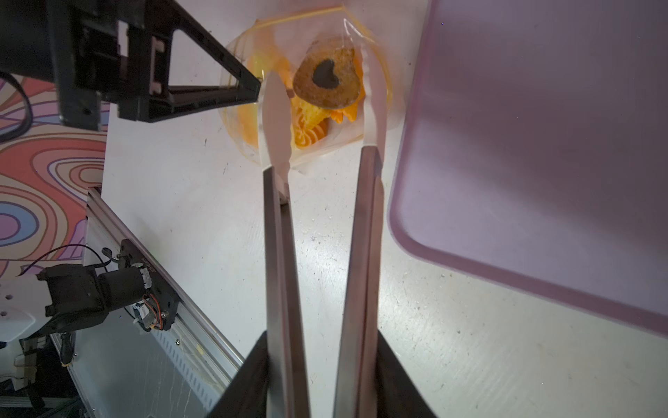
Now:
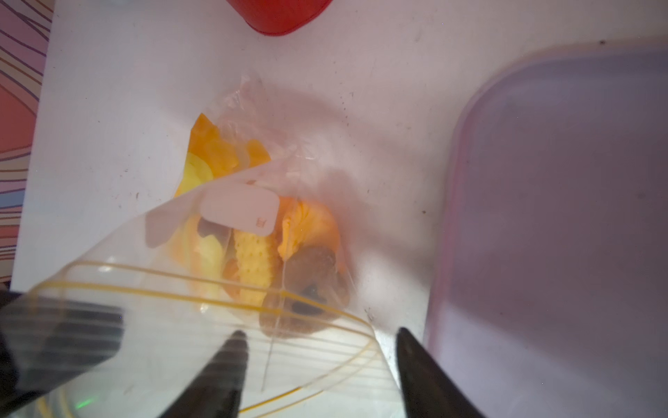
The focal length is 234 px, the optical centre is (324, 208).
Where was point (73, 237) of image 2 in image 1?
[152, 137]
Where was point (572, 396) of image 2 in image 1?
[494, 168]
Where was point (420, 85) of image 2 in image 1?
out of view
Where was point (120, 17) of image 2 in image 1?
out of view
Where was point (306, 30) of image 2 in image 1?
out of view
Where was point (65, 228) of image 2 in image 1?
[145, 131]
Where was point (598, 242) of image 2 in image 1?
[520, 70]
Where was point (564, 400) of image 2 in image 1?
[489, 171]
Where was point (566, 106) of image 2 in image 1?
out of view
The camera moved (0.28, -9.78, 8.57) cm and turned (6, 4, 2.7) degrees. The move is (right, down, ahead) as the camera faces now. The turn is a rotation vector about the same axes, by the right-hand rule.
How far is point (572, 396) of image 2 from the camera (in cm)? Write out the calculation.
In image 1: (494, 168)
Lens distortion: small, but non-square pixels can throw off triangulation
Depth by eye ≈ 10.9 cm
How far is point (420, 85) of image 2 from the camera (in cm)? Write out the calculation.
In image 1: out of view, so can't triangulate
Depth by eye ≈ 14.1 cm
